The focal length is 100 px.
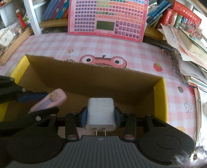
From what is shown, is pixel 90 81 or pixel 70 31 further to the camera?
pixel 70 31

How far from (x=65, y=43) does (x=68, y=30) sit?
0.259ft

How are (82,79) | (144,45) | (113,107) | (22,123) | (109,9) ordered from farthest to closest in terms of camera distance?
(144,45) > (109,9) > (82,79) > (113,107) > (22,123)

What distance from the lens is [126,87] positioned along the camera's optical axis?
0.15 meters

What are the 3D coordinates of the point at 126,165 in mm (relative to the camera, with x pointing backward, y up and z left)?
(-33, -38, -12)

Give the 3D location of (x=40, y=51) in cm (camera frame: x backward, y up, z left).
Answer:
(-31.3, 13.7, 23.5)

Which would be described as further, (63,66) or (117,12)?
(117,12)

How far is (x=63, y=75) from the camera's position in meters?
0.16

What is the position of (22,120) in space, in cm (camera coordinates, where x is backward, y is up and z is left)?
(-7.7, -3.8, 8.7)

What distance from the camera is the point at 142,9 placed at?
26.1 centimetres

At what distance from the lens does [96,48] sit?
1.047 ft

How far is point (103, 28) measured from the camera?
1.102 feet

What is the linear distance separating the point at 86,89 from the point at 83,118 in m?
0.09

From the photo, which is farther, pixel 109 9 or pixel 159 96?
pixel 109 9

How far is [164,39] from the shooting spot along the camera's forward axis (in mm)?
270

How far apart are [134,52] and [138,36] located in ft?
0.29

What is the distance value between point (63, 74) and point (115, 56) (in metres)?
0.20

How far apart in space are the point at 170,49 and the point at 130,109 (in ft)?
1.23

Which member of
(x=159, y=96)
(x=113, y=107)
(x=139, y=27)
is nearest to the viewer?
(x=159, y=96)

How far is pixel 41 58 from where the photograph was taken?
0.443 feet

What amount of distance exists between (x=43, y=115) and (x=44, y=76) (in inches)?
4.10

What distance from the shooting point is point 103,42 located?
337 millimetres

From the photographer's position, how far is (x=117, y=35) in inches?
13.65
